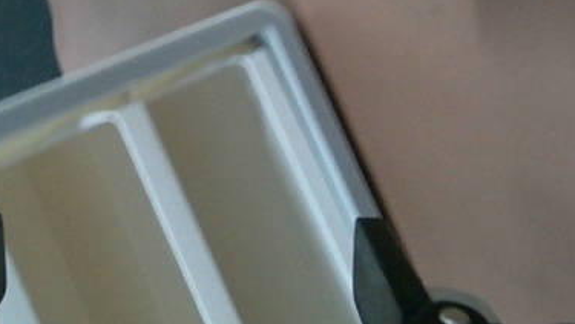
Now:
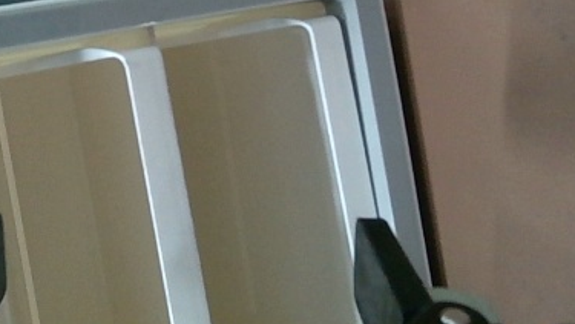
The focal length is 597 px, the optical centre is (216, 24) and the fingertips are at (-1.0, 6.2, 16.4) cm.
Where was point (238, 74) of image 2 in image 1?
[200, 112]
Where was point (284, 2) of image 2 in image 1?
[221, 47]
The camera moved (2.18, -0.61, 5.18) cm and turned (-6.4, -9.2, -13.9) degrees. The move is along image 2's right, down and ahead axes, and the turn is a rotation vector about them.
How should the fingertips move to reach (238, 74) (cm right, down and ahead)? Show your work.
In image 1: (200, 112)
Lens distortion: small
Without the rotation = (200, 112) rotated by (6.4, 9.2, 13.9) degrees = (283, 51)
Parallax in x = 283 - 238 = 45 px
Pixels from centre = 283 - 216 = 67 px
Depth = (focal length * move right - pixels from centre * move ahead) / parallax = (597 * 2.18 - 67 * 5.18) / 45 = (1301.46 - 347.06) / 45 = 954.4 / 45 = 21.2 cm
Right of the camera = (x - centre x) * depth / focal length = (238 - 216) * 21.2 / 597 = 0.8 cm
Down from the camera = (y - centre y) * depth / focal length = (74 - 24) * 21.2 / 597 = 1.8 cm
Offset = (right, down, depth) - fingertips = (0.8, 1.8, 21.2) - (-1.0, 6.2, 16.4) = (1.8, -4.4, 4.8) cm
If I closed now, would that point be between the fingertips? no
